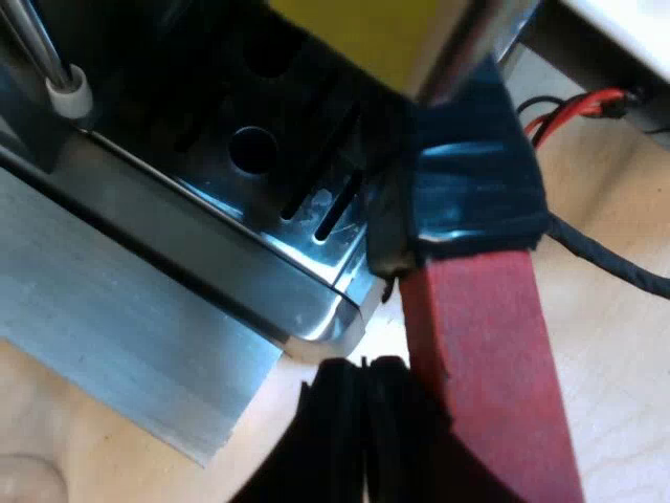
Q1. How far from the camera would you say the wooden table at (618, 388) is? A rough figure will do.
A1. Around 12 inches.

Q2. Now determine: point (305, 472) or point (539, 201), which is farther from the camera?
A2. The more distant is point (539, 201).

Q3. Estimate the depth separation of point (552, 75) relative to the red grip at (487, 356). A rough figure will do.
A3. Estimated 9 inches.

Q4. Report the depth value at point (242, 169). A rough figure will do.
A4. Roughly 10 inches from the viewpoint.

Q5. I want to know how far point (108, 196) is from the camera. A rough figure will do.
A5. It's 9 inches away.

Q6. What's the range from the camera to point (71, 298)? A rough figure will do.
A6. It's about 9 inches away.

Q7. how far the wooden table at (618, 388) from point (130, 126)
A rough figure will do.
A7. Roughly 10 inches in a straight line.

